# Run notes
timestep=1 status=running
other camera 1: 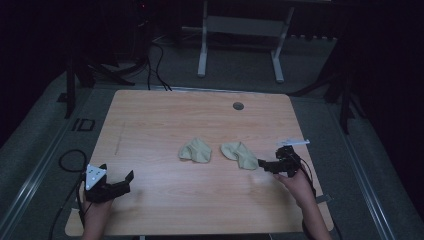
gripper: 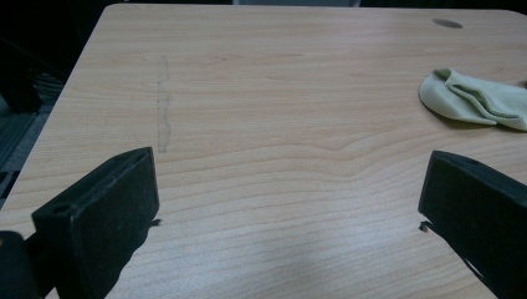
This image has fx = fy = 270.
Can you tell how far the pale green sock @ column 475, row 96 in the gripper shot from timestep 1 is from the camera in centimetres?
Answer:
24.3
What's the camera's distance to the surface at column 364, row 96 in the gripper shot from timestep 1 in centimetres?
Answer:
25.7
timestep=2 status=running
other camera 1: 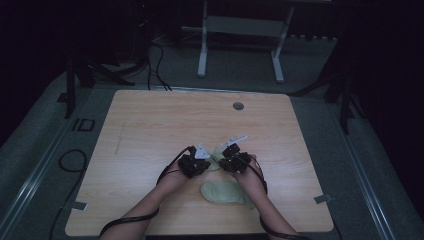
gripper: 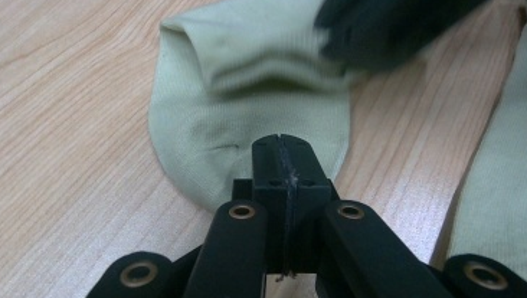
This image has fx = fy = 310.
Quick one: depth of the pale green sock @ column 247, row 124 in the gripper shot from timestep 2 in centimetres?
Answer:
10.6
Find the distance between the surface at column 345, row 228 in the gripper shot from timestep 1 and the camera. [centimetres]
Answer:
14.7
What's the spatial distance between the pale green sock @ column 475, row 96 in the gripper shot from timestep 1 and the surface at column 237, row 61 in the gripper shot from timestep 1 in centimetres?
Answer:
23.0
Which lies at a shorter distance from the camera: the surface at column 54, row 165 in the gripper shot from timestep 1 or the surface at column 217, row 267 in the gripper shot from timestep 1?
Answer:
surface at column 217, row 267 in the gripper shot from timestep 1
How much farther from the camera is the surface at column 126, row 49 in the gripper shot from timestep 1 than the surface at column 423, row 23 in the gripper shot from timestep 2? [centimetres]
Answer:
20.5
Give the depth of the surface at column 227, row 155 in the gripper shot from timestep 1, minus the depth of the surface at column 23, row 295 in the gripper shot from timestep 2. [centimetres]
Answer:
8.7
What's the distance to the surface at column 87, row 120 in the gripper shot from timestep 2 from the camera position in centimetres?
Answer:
12.4
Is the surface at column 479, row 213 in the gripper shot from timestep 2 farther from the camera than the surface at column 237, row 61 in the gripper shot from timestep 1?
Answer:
no
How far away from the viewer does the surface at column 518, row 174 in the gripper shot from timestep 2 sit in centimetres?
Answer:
11.3
